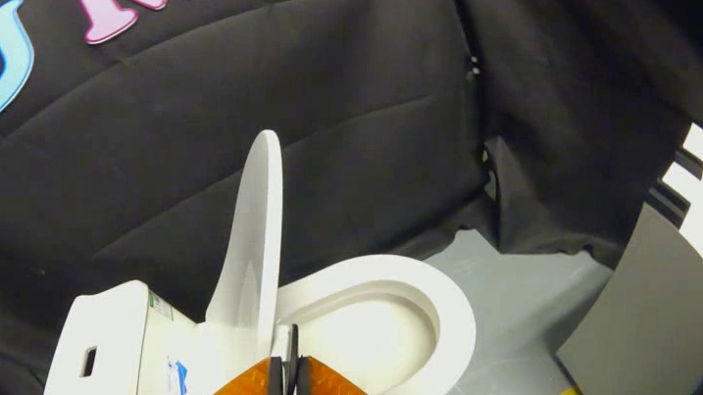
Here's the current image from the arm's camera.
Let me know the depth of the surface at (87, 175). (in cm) About 47.7 cm from the camera.
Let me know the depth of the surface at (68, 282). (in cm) About 51.6 cm from the camera.
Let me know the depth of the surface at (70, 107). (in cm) About 41.0 cm from the camera.
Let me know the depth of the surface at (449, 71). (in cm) About 79.0 cm from the camera.
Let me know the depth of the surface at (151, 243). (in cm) About 59.9 cm from the camera.
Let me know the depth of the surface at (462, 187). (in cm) About 97.8 cm from the camera.
